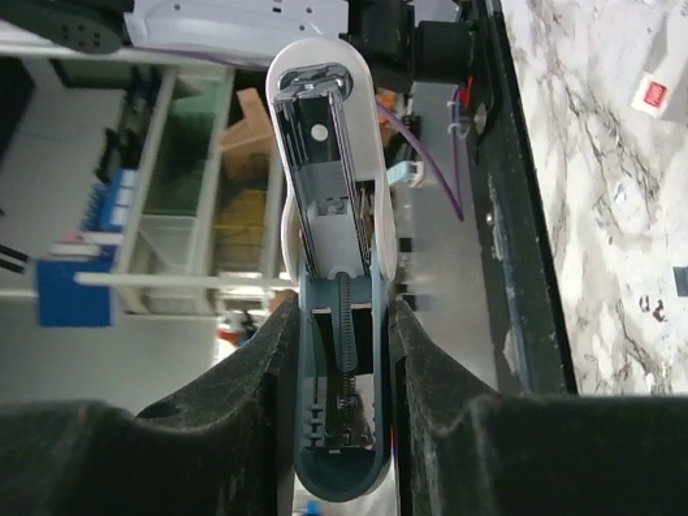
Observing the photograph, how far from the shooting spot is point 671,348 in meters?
0.218

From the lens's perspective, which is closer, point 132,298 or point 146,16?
point 146,16

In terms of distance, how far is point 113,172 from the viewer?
2527 mm

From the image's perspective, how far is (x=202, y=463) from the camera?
0.165ft

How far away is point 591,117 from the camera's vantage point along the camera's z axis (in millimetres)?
292

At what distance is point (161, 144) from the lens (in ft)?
8.517

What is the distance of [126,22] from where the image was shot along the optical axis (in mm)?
434

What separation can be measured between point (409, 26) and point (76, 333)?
8.131 feet

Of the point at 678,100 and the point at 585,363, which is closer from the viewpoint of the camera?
the point at 678,100

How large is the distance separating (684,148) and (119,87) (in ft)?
10.197

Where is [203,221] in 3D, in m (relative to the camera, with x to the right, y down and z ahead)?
(-0.633, -0.166, 2.340)

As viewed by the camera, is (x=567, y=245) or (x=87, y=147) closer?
(x=567, y=245)

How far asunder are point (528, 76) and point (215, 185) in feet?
7.111

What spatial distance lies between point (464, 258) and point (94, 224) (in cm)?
223.5

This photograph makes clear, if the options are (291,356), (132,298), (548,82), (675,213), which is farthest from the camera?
(132,298)

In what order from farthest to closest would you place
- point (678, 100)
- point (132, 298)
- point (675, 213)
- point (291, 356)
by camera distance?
1. point (132, 298)
2. point (675, 213)
3. point (678, 100)
4. point (291, 356)

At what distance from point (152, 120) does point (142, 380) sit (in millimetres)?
1265

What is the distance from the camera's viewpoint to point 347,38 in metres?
0.478

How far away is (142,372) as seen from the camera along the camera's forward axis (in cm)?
239.5

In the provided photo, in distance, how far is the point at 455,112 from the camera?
619 millimetres

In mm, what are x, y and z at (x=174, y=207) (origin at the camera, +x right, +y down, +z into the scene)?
(-790, -239, 2428)

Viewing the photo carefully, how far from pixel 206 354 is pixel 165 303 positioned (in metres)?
0.298

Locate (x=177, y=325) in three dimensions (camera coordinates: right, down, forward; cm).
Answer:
(-78.9, 32.0, 247.7)
